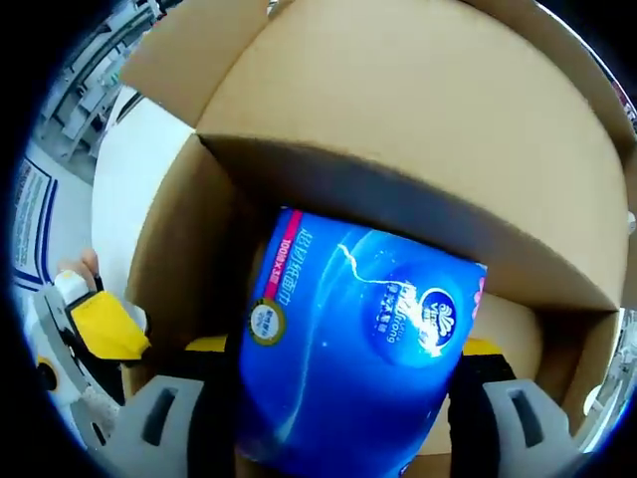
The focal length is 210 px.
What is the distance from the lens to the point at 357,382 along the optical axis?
0.06 m

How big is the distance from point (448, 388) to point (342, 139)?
101mm

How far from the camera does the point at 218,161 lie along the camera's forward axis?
64mm

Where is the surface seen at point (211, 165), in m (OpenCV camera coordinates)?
(-0.043, -0.027, 0.061)

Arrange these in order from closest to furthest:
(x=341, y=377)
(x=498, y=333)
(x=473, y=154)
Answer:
(x=473, y=154), (x=341, y=377), (x=498, y=333)

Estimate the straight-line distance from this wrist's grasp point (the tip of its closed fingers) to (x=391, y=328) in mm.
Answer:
67

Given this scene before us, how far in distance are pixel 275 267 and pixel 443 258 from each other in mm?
64

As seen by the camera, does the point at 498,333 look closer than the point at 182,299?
No

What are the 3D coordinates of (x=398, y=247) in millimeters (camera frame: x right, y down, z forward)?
(23, 2, 74)

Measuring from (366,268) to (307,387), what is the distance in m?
0.05

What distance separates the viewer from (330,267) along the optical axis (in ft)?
0.24

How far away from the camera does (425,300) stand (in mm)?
68

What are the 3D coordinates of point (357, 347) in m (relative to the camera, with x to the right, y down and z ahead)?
(0.008, 0.036, 0.066)

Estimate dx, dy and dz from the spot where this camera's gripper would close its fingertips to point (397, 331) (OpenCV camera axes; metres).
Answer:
(0.010, -0.025, -0.062)

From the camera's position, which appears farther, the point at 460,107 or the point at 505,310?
the point at 505,310

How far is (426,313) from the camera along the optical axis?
67 millimetres

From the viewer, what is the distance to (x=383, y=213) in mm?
69

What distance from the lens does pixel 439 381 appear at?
0.06 m

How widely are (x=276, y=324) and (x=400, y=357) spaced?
46mm

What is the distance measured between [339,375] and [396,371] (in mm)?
20

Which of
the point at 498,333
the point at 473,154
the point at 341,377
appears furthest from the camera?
the point at 498,333

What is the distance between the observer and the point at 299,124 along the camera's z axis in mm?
45

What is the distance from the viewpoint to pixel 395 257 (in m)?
0.07

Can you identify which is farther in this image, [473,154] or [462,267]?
[462,267]

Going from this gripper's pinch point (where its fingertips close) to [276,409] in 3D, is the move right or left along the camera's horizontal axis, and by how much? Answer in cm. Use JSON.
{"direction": "left", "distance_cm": 3.4}

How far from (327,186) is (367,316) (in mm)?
44
